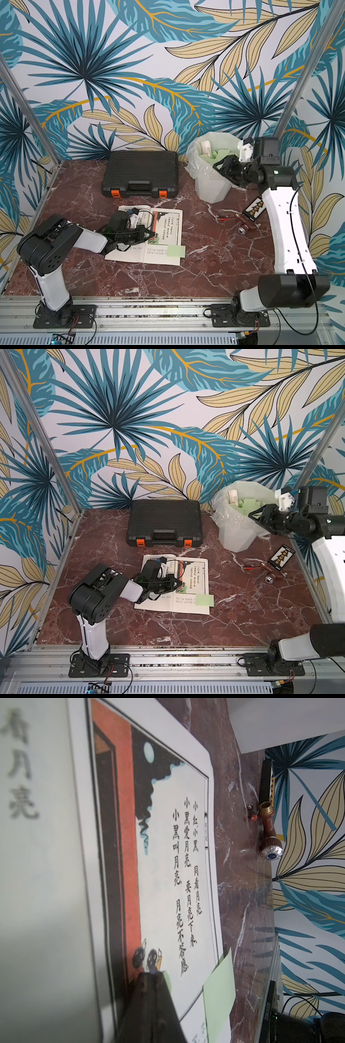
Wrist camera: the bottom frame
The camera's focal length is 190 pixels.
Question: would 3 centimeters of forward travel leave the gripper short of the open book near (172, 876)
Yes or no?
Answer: yes

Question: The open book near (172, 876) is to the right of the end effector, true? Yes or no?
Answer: yes

